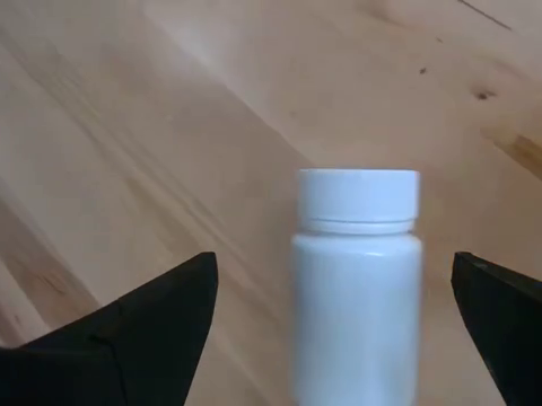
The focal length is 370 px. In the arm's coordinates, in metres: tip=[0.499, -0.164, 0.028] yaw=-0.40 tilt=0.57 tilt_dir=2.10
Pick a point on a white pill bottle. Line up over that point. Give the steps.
White pill bottle: pixel (356, 244)
Spot straight below the gripper: (341, 265)
Error right in the picture ≈ 0.009 m
Error up in the picture ≈ 0.008 m
Picture right, in the arm's axes = (cos(yaw), sin(yaw)) = (cos(-0.40), sin(-0.40)) = (0.921, -0.389)
Picture up, in the arm's axes = (-sin(yaw), cos(yaw)) = (0.389, 0.921)
Move = error right * picture right + error up * picture up = 0.009 * (0.921, -0.389) + 0.008 * (0.389, 0.921) = (0.011, 0.004) m
New position = tip + move = (0.499, -0.164) + (0.011, 0.004) = (0.510, -0.160) m
Distance to move = sqrt(0.011^2 + 0.004^2) = 0.012 m
Lined up before the move (within 0.02 m)? 0.012 < 0.02, so yes
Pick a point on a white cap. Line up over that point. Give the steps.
White cap: pixel (346, 195)
Spot straight below the gripper: (341, 265)
Error right in the picture ≈ 0.005 m
Error up in the picture ≈ 0.021 m
Picture right, in the arm's axes = (cos(yaw), sin(yaw)) = (cos(-0.40), sin(-0.40)) = (0.921, -0.389)
Picture up, in the arm's axes = (-sin(yaw), cos(yaw)) = (0.389, 0.921)
Move = error right * picture right + error up * picture up = 0.005 * (0.921, -0.389) + 0.021 * (0.389, 0.921) = (0.013, 0.017) m
New position = tip + move = (0.499, -0.164) + (0.013, 0.017) = (0.512, -0.147) m
Distance to move = sqrt(0.013^2 + 0.017^2) = 0.021 m
Lined up before the move (within 0.02 m)? 0.021 >= 0.02, so no
